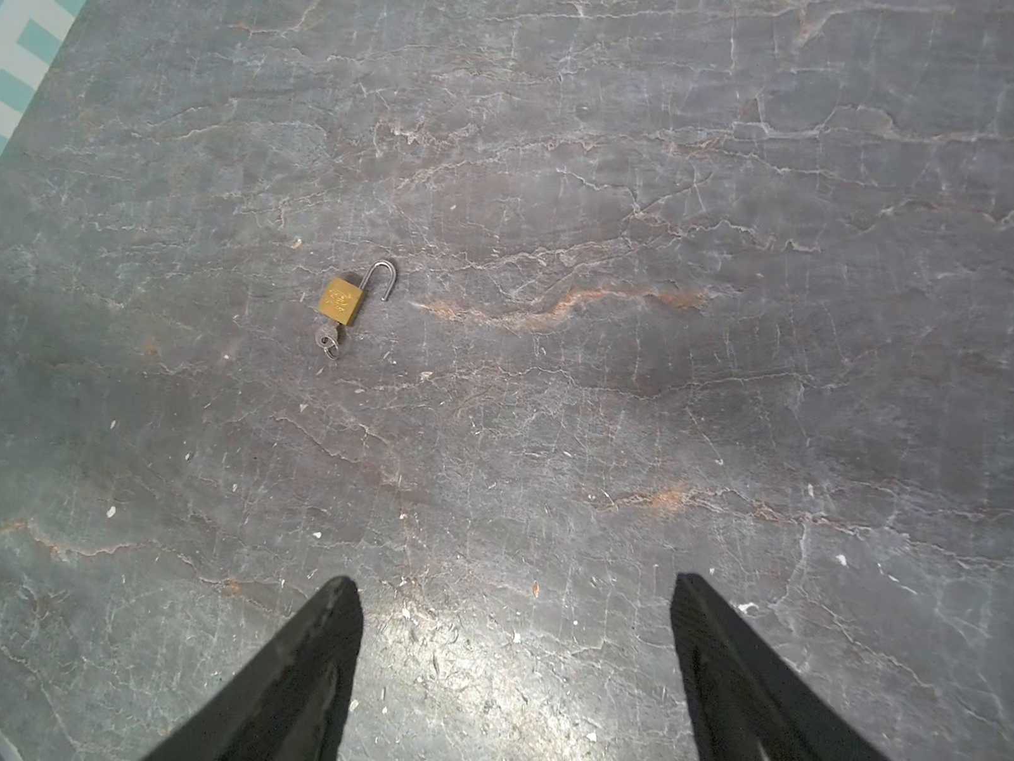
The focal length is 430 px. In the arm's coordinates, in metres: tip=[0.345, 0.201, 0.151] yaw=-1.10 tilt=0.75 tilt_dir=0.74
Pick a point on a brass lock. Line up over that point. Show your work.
Brass lock: at (343, 302)
Going straight down, the gripper lands at: (574, 533)
Error right in the image: about -0.143 m
Error up in the image: about 0.131 m
Image right, in the arm's axes = (cos(yaw), sin(yaw)) = (cos(-1.10), sin(-1.10)) = (0.454, -0.891)
Image up, in the arm's axes = (-sin(yaw), cos(yaw)) = (0.891, 0.454)
Move = error right * image right + error up * image up = -0.143 * (0.454, -0.891) + 0.131 * (0.891, 0.454) = (0.052, 0.187) m
Target = tip + move = (0.345, 0.201) + (0.052, 0.187) = (0.397, 0.388) m
Distance to move = sqrt(0.052^2 + 0.187^2) = 0.194 m
Already lined up (within 0.02 m)? 0.194 >= 0.02, so no
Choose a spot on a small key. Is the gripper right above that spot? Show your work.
Small key: at (327, 341)
Going straight down, the gripper lands at: (574, 533)
Error right in the image: about -0.158 m
Error up in the image: about 0.109 m
Image right, in the arm's axes = (cos(yaw), sin(yaw)) = (cos(-1.10), sin(-1.10)) = (0.454, -0.891)
Image up, in the arm's axes = (-sin(yaw), cos(yaw)) = (0.891, 0.454)
Move = error right * image right + error up * image up = -0.158 * (0.454, -0.891) + 0.109 * (0.891, 0.454) = (0.025, 0.190) m
Target = tip + move = (0.345, 0.201) + (0.025, 0.190) = (0.370, 0.391) m
Distance to move = sqrt(0.025^2 + 0.190^2) = 0.192 m
Lined up (within 0.02 m)? 0.192 >= 0.02, so no
